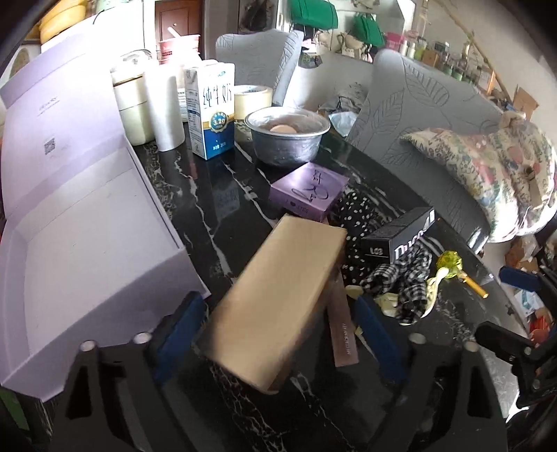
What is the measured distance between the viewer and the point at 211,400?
0.10 meters

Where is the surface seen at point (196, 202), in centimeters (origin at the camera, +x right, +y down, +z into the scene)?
(-8.2, -3.4, 20.4)

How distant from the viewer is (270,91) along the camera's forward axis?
0.34 m

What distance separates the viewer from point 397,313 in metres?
0.11

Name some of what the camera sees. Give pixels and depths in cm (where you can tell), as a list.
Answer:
- milk carton (209, 104): 20.0 cm
- purple box (309, 191): 18.0 cm
- gold box (289, 278): 11.0 cm
- tape roll (252, 99): 32.2 cm
- black marble table (216, 222): 18.9 cm
- open lavender box (86, 226)

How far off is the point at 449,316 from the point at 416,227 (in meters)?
0.09

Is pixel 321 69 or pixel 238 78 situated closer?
pixel 238 78

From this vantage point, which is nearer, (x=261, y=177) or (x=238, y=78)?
(x=261, y=177)

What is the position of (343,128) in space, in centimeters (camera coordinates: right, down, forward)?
(51.7, -84.6, 147.9)

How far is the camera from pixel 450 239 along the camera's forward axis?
20.1cm

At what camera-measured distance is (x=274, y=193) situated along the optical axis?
0.18m

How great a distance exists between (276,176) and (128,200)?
174 mm

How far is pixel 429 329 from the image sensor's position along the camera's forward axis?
0.440ft

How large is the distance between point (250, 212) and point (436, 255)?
203 millimetres

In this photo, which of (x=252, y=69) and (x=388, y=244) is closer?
(x=388, y=244)

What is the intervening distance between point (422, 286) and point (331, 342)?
0.07 meters

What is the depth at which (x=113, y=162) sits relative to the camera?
0.21 m

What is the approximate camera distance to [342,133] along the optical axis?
1469mm
